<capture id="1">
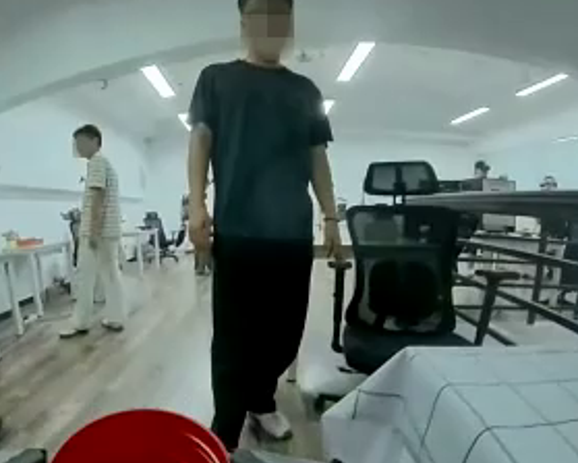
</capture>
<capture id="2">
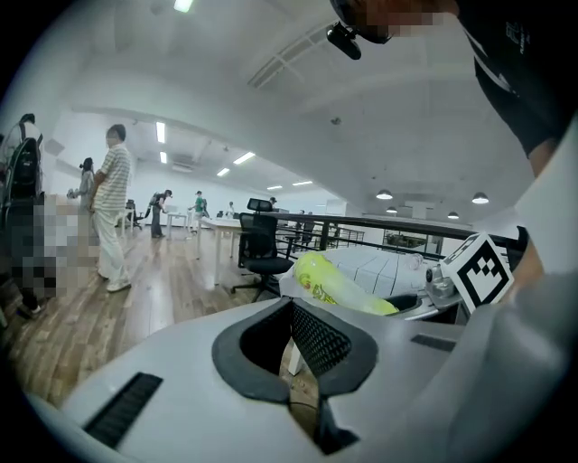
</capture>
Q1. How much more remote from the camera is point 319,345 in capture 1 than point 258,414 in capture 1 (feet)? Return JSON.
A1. {"answer_ft": 3.2}

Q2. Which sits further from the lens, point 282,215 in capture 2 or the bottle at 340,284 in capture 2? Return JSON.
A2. {"answer": "point 282,215 in capture 2"}

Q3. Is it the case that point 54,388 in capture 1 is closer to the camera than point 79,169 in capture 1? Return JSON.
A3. {"answer": true}

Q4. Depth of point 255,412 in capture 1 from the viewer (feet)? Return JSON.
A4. {"answer_ft": 4.1}

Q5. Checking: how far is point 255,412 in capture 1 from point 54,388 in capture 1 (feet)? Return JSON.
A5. {"answer_ft": 3.7}

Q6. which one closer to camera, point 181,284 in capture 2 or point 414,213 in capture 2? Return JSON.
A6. {"answer": "point 181,284 in capture 2"}

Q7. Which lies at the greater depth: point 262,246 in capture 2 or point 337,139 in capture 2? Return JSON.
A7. {"answer": "point 337,139 in capture 2"}

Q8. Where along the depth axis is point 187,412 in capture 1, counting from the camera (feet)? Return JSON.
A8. {"answer_ft": 4.2}

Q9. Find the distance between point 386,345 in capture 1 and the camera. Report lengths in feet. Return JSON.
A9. {"answer_ft": 3.8}

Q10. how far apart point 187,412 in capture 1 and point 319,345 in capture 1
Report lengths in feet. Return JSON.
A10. {"answer_ft": 3.9}

